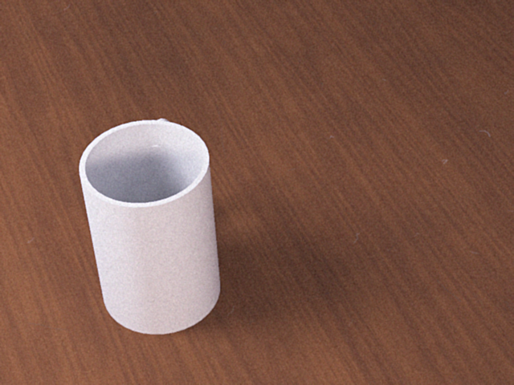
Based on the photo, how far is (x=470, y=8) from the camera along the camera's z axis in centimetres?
99.0

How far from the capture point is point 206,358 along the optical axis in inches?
28.91

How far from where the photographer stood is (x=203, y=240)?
71.8cm

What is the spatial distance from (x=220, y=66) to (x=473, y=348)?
1.084 ft

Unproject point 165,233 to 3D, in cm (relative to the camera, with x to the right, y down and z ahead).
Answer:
(-5.2, 2.4, 69.1)

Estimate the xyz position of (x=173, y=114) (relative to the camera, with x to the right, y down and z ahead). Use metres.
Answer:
(-0.063, -0.059, 0.905)

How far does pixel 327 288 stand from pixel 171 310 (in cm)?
10.5

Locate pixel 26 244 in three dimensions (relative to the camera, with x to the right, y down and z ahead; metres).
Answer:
(-0.155, 0.035, 0.811)

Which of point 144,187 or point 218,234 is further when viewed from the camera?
point 218,234

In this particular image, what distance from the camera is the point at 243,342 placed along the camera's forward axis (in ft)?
2.436

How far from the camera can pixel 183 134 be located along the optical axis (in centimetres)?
72.2

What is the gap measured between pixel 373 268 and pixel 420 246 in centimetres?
3.7

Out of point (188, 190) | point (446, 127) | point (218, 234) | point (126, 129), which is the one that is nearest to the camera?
point (188, 190)

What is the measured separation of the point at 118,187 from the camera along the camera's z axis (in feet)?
2.464

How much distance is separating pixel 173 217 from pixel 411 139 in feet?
0.830

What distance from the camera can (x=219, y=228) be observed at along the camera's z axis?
81.5 cm

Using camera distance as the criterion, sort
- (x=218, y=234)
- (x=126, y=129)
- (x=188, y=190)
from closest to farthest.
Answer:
(x=188, y=190) < (x=126, y=129) < (x=218, y=234)

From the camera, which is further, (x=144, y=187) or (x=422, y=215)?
(x=422, y=215)

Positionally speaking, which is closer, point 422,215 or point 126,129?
point 126,129

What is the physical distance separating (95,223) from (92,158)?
0.040 metres

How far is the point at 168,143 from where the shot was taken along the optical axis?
2.411 feet

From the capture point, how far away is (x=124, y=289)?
0.727 metres

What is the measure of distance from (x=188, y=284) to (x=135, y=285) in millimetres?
32
